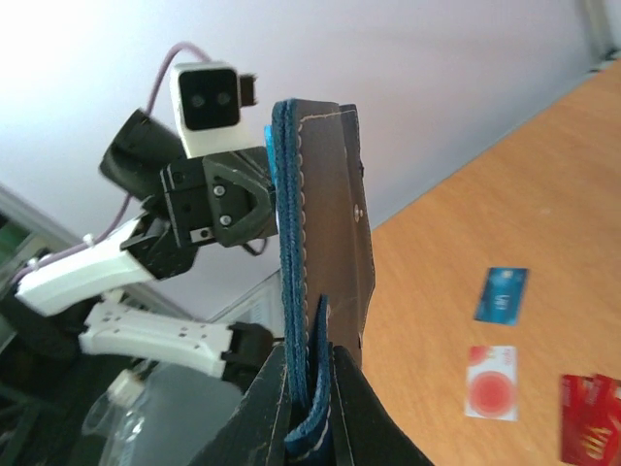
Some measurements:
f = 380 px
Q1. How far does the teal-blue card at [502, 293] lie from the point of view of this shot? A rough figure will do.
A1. 50 cm

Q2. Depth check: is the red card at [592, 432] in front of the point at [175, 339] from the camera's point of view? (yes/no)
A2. yes

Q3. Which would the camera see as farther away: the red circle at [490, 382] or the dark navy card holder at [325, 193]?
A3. the red circle

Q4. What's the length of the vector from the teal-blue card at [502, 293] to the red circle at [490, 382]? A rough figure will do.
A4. 12 cm

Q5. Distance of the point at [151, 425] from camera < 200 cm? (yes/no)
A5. yes

